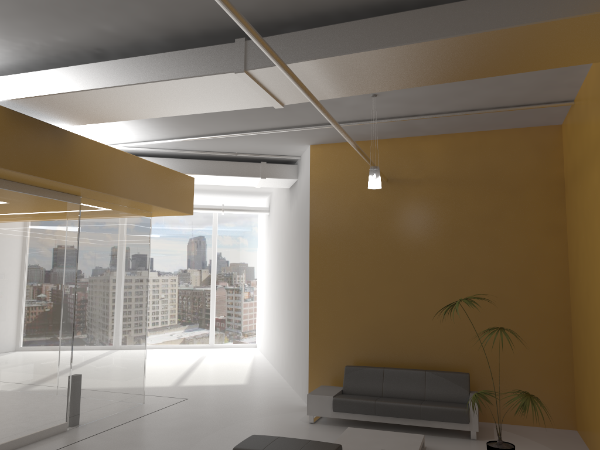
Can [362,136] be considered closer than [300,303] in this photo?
Yes

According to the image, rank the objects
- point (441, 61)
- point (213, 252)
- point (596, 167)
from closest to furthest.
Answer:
point (441, 61)
point (596, 167)
point (213, 252)

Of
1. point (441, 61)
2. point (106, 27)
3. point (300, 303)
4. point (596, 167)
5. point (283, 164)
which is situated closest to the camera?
point (441, 61)

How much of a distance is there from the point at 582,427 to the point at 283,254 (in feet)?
21.9

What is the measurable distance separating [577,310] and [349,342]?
3.43 metres

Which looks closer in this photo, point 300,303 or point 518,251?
point 518,251

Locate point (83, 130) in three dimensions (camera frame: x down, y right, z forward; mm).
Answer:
(-1541, -3526, 8463)

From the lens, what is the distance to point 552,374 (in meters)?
7.60

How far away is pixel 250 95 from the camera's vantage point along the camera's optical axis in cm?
545

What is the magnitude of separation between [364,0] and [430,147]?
4.38 metres

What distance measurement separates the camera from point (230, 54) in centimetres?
489

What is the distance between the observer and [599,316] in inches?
228

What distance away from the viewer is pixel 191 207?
9525mm

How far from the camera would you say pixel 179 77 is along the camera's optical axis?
5.05 meters

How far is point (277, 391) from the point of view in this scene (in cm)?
996

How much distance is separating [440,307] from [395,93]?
3509 millimetres

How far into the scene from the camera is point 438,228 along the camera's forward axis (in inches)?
329

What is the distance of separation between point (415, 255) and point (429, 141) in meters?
1.90

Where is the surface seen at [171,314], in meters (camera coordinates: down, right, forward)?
(2.79, -4.00, 16.24)

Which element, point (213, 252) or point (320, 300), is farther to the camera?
point (213, 252)

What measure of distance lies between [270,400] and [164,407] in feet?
5.93

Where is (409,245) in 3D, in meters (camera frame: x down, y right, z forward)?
(0.33, 1.79, 8.48)

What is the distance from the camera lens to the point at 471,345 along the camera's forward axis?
800 cm
